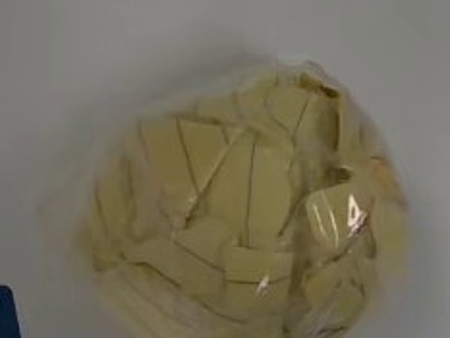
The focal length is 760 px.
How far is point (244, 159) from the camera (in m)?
0.13
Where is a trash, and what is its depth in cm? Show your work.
Position in the image: (244, 228)
Opposite edges: (139, 328), (359, 109)
Apparent size = sqrt((359 - 139)^2 + (328 - 109)^2) = 310 px
Actual size: about 5.8 cm
Depth = focal length * actual size / apparent size = 760 * 5.8 / 310 = 14.2 cm
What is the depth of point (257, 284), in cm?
12.9
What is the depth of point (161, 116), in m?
0.15
